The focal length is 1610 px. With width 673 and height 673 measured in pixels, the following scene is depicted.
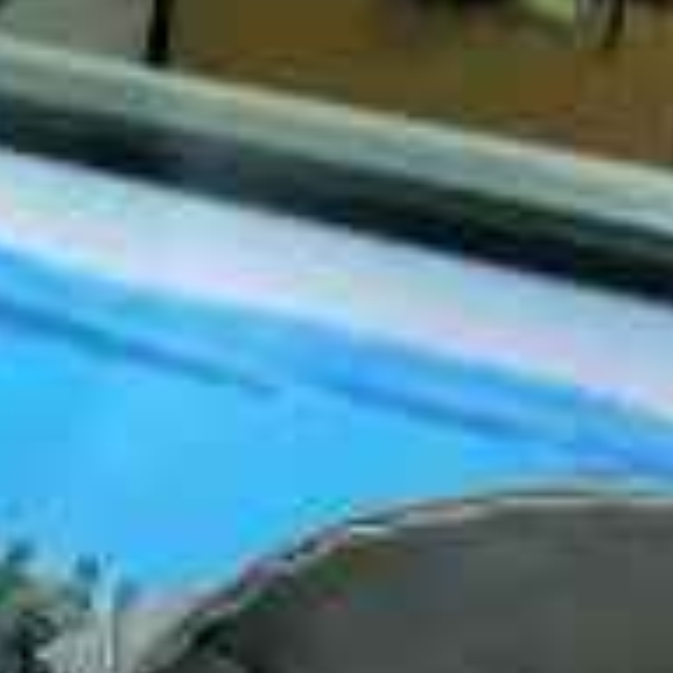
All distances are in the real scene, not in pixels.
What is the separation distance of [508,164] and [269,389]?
297 millimetres

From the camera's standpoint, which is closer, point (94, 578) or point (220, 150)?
point (94, 578)

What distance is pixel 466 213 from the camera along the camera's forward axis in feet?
3.912

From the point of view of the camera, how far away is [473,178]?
4.007 ft

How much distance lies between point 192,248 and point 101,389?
164 mm

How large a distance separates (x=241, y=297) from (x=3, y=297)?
0.553ft

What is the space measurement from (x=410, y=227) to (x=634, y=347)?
0.645 feet

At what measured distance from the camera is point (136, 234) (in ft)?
3.889

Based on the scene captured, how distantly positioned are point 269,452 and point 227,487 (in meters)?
0.040

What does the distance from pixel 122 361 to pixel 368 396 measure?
0.166 metres

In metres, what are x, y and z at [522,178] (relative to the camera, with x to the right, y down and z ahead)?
(0.132, -0.111, 1.219)

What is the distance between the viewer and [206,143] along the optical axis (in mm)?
1283

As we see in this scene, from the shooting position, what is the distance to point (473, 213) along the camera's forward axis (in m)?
1.192

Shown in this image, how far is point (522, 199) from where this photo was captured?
3.944 ft

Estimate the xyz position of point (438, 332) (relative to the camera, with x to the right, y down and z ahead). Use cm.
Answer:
(6.6, -0.1, 108.3)

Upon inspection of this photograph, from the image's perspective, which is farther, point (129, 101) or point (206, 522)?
point (129, 101)

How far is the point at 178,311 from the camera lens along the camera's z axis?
3.643 feet

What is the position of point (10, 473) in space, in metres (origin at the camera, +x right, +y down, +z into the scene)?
(-0.201, 0.083, 0.985)

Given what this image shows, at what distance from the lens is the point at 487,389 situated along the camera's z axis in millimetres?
1035

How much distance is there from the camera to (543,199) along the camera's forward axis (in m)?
1.196
